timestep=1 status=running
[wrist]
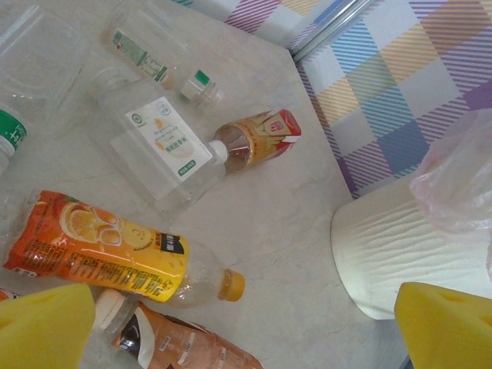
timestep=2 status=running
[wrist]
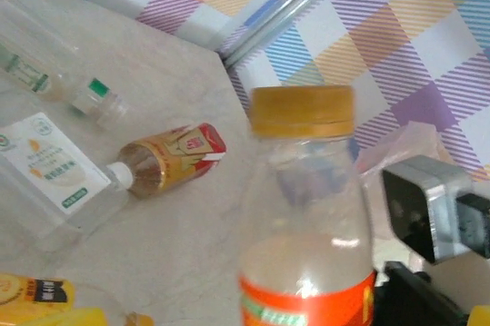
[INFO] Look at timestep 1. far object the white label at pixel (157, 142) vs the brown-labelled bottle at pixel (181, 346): the white label
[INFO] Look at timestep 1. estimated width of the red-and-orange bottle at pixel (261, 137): 6.2 cm
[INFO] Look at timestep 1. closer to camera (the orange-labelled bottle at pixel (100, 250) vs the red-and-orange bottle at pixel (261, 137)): the orange-labelled bottle
